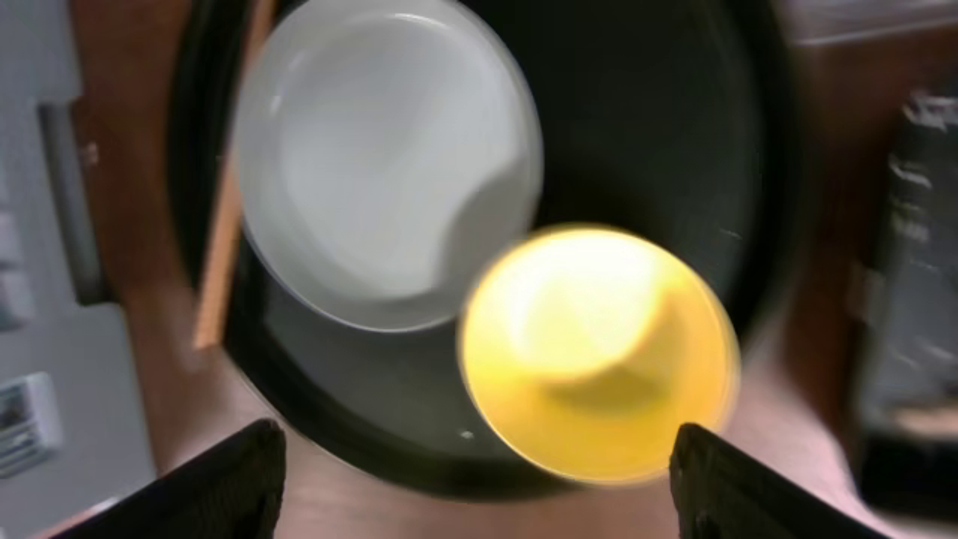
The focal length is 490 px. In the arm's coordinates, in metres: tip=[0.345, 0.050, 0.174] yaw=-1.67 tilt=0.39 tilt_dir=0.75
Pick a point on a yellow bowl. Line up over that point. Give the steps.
Yellow bowl: pixel (600, 345)
Spot straight below the gripper: (571, 283)
Offset right in the picture ≈ 0.017 m
Offset up in the picture ≈ -0.035 m
Picture right, in the arm's axes = (cos(yaw), sin(yaw)) = (cos(-1.67), sin(-1.67)) = (-0.099, -0.995)
Picture up, in the arm's axes = (-sin(yaw), cos(yaw)) = (0.995, -0.099)
Move = offset right · picture right + offset up · picture up = 0.017 · (-0.099, -0.995) + (-0.035) · (0.995, -0.099) = (-0.037, -0.013) m
Goal = tip + move = (0.345, 0.050) + (-0.037, -0.013) = (0.308, 0.037) m
Length of the move = √((-0.037)² + (-0.013)²) = 0.039 m
Lined up before the move (within 0.02 m)? 0.039 ≥ 0.02, so no
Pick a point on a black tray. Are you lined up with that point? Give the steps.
Black tray: pixel (660, 83)
Spot straight below the gripper: (571, 283)
Offset right in the picture ≈ 0.037 m
Offset up in the picture ≈ 0.099 m
Picture right, in the arm's axes = (cos(yaw), sin(yaw)) = (cos(-1.67), sin(-1.67)) = (-0.099, -0.995)
Picture up, in the arm's axes = (-sin(yaw), cos(yaw)) = (0.995, -0.099)
Move = offset right · picture right + offset up · picture up = 0.037 · (-0.099, -0.995) + 0.099 · (0.995, -0.099) = (0.095, -0.047) m
Goal = tip + move = (0.345, 0.050) + (0.095, -0.047) = (0.440, 0.003) m
Length of the move = √(0.095² + (-0.047)²) = 0.106 m
Lined up (within 0.02 m)? 0.106 ≥ 0.02, so no
